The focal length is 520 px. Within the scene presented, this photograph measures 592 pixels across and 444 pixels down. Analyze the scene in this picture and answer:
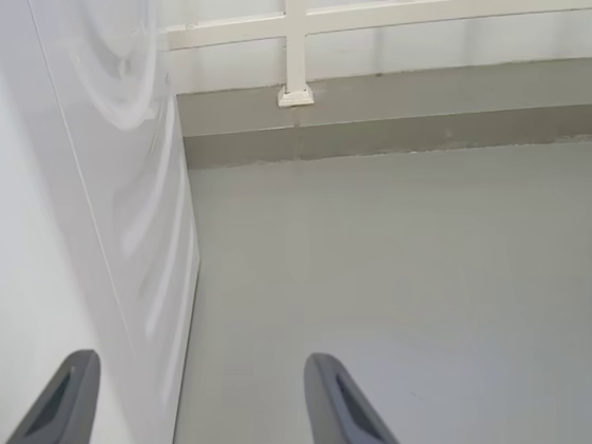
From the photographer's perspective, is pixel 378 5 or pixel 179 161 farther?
pixel 378 5

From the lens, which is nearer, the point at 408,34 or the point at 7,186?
the point at 7,186

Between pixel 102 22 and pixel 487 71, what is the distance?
3.332 feet

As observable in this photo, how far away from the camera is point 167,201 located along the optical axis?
55.8 centimetres

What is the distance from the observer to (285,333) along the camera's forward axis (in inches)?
26.35

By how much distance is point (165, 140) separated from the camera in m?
0.564

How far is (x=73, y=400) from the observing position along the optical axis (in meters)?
0.080

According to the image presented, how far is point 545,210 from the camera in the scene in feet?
2.908

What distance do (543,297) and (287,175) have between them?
1.600 feet

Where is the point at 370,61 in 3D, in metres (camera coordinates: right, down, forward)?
(0.154, -0.342, 1.234)

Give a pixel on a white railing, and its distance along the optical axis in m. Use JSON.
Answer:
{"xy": [460, 3], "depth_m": 1.053}

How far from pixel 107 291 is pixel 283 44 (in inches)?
35.43

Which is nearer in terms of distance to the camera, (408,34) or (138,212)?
(138,212)

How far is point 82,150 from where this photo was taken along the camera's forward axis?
0.316 m

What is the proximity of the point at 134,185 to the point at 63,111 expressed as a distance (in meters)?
0.141

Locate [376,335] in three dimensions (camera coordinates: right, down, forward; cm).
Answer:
(9.6, 14.0, 66.5)

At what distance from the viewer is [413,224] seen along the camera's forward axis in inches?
34.36

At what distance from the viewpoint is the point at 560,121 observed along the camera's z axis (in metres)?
1.064
